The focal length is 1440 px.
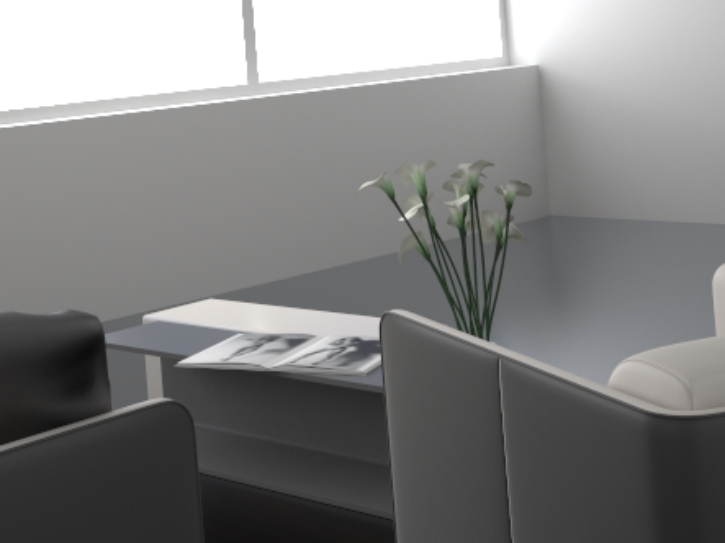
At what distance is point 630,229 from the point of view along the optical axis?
7.79 meters

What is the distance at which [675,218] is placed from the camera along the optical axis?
7971 mm

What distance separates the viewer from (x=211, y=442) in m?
4.26

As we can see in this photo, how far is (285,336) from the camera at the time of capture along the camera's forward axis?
13.4ft

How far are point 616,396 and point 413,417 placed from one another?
655 millimetres

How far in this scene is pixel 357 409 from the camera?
4.01 meters

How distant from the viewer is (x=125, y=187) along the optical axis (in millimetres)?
6238

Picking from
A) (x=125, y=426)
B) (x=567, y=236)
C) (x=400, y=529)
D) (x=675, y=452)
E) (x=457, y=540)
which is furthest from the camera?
(x=567, y=236)

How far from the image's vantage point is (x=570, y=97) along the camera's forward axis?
8264 mm

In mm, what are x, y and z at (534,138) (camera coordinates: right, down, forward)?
(982, -765, 8369)

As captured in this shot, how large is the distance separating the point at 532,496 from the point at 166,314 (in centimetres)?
251

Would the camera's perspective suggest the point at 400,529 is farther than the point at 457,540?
Yes

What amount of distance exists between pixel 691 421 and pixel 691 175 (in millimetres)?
6145

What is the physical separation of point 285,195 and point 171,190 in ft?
2.34

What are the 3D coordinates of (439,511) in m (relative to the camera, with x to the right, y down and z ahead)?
(0.12, 0.39, 2.55)

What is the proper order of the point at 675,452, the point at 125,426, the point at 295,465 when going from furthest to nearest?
the point at 295,465 → the point at 125,426 → the point at 675,452

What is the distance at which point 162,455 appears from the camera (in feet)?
6.94

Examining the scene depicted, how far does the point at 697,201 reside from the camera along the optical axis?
786 centimetres

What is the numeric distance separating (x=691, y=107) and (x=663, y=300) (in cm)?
213

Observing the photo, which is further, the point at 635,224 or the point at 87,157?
the point at 635,224

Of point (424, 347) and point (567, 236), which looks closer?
point (424, 347)

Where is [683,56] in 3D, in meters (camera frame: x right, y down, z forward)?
(1.70, -1.14, 7.74)

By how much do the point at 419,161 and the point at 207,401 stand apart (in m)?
3.47
